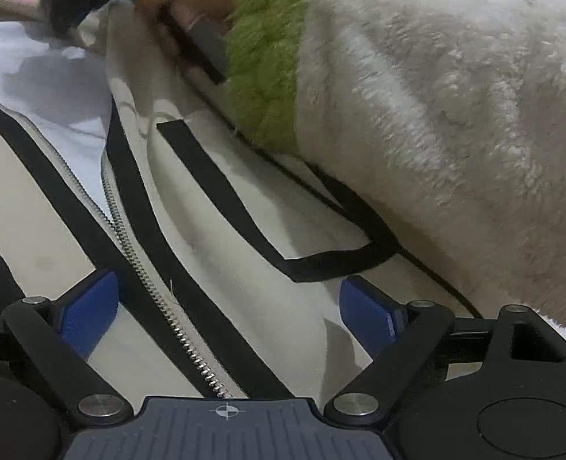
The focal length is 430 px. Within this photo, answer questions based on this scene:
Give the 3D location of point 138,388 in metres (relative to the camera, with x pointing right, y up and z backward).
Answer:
(-0.043, -0.050, -0.121)

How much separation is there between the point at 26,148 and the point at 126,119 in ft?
0.213

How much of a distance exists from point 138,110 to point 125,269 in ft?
0.405

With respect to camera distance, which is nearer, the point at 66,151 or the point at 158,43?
the point at 66,151

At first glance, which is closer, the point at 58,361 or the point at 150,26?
the point at 58,361

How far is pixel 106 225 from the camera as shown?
0.573ft

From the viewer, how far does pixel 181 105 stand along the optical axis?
24.9 cm

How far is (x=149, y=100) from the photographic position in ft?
0.794

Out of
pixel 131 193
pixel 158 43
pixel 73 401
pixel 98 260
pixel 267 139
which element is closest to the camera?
pixel 73 401

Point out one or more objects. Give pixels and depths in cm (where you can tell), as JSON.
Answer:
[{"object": "open zipper", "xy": [130, 253], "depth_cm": 16.5}, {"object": "fuzzy cream sleeve", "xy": [486, 118]}]

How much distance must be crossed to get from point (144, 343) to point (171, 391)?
0.066 ft

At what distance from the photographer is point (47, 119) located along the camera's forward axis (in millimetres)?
221

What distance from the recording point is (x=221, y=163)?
0.226m

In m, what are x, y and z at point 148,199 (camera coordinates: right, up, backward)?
(-0.063, 0.014, -0.194)

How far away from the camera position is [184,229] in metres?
0.190

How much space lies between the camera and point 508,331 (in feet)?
0.277

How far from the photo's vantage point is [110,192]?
0.192m

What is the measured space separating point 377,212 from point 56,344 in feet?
0.616
